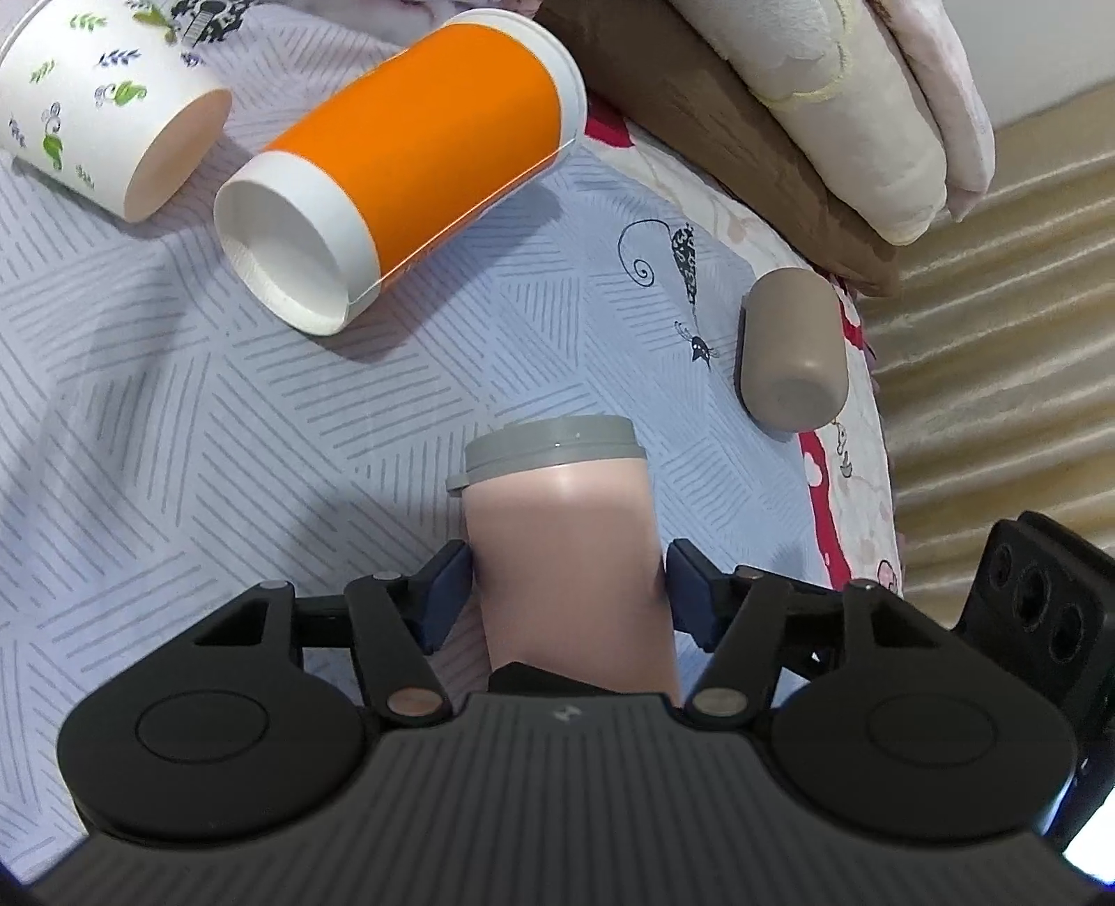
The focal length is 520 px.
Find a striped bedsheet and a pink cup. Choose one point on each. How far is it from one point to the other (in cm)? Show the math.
Striped bedsheet: at (209, 418), depth ~ 12.9 cm
Pink cup: at (568, 550), depth ~ 13.2 cm
Difference across the image ~ 11.3 cm
Depth difference = 13.2 - 12.9 = 0.3 cm
Straight-line distance = sqrt(difference across the image**2 + depth difference**2) = sqrt(11.3**2 + 0.3**2) = 11.3 cm
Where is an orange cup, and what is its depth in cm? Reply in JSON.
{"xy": [411, 160], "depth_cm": 13.2}
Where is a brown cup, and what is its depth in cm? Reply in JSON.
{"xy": [791, 355], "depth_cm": 30.5}
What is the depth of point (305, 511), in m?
0.14
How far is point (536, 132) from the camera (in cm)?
17.4
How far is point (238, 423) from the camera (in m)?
0.14
